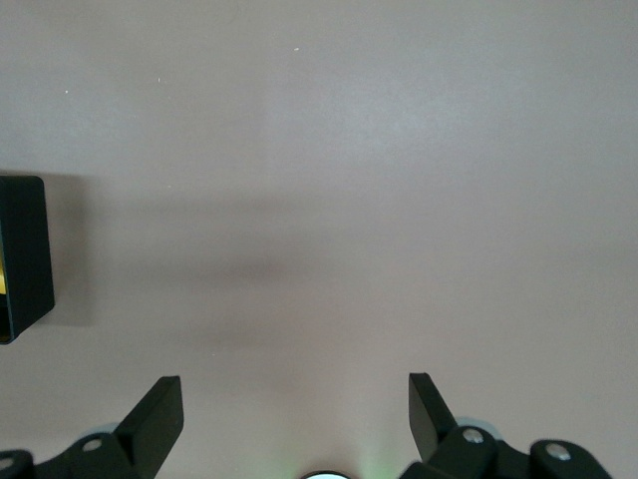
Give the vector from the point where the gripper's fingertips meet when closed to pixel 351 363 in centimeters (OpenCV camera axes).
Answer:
(6.3, 15.3, 50.5)

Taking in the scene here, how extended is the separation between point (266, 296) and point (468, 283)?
0.333m

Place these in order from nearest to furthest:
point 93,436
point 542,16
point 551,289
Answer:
point 93,436 → point 542,16 → point 551,289

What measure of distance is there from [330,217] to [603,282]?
46.3 centimetres

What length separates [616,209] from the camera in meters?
0.602

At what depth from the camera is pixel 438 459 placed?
9.7 cm

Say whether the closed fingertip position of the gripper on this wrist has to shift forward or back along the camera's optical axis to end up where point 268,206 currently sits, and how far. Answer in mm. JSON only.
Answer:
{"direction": "forward", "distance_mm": 446}

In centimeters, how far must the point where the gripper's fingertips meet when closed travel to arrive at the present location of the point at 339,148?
47.1

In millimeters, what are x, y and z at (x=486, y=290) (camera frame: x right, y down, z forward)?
(273, 82, 635)

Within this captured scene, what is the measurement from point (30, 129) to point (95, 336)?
0.352m

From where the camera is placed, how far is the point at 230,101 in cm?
57.5

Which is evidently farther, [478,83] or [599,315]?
[599,315]

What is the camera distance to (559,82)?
1.843 feet

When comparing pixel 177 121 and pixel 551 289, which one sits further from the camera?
pixel 551 289

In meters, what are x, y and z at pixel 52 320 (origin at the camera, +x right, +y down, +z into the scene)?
(-0.465, 0.138, 0.659)

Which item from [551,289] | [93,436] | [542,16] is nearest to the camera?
[93,436]

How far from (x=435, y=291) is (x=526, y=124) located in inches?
11.53

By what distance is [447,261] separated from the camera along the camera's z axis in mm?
626

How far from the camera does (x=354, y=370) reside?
0.672 m

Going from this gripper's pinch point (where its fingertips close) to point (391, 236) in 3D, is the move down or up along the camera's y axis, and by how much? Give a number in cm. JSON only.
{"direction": "up", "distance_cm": 6.8}

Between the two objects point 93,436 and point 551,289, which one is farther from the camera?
point 551,289

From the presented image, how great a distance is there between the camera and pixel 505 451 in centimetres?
10.3

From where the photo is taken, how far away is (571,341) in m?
0.653

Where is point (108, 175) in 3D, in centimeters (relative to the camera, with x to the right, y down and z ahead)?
(-33.6, -10.4, 60.3)

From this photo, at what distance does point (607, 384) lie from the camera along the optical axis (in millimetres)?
670

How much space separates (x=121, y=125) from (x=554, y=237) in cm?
70.2

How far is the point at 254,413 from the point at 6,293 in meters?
0.429
